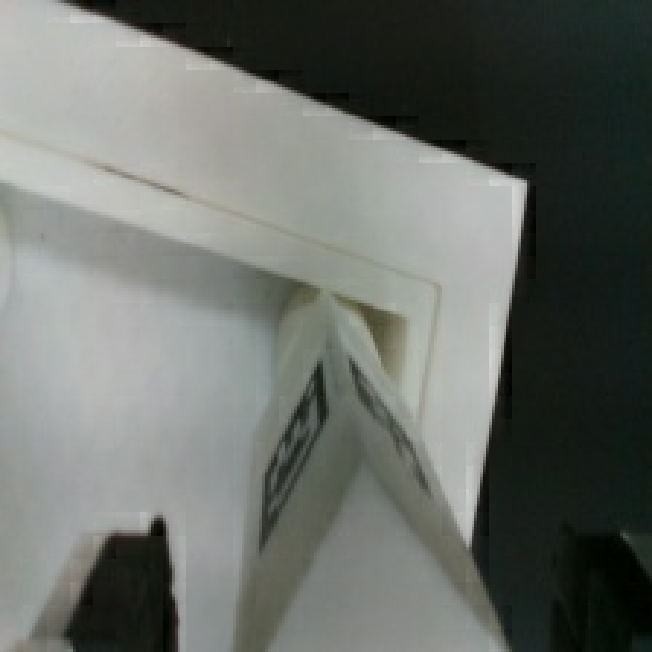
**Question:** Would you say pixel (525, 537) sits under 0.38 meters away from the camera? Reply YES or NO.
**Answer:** YES.

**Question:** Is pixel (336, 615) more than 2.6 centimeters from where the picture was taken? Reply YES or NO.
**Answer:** YES.

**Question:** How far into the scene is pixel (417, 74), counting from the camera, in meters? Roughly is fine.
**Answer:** The camera is 0.15 meters from pixel (417, 74).

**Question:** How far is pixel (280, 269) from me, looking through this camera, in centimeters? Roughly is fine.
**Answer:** It's roughly 13 centimeters from the lens.

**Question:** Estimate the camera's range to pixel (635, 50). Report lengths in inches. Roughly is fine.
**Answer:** It's about 6 inches away.

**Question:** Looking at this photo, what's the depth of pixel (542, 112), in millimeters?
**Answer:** The depth is 157 millimeters.

